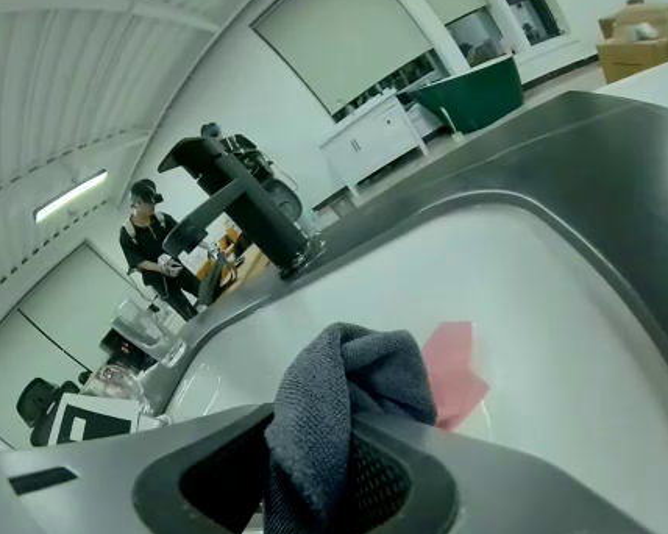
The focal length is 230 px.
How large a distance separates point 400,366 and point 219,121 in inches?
150.05

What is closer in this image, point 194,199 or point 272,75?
point 272,75

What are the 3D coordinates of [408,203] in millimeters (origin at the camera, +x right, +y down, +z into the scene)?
(75, -63, 234)

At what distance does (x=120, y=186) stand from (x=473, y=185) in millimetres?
5054

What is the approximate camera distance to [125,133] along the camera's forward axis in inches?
93.95

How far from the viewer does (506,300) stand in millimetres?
119

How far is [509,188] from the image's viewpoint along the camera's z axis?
156 millimetres

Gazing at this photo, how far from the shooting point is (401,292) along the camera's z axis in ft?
0.601

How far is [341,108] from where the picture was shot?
2.810 meters

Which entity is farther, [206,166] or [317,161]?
[317,161]

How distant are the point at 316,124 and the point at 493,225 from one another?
10.962 ft

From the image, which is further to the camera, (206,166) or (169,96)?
(169,96)

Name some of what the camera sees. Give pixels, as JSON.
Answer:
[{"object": "bunched dark blue-grey cloth", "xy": [334, 405]}]

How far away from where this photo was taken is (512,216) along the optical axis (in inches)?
5.67

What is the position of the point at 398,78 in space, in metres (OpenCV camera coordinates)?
(0.858, -2.322, 2.546)

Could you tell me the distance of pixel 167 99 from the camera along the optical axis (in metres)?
2.459

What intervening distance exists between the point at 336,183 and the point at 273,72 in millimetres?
1706

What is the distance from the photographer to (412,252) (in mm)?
199
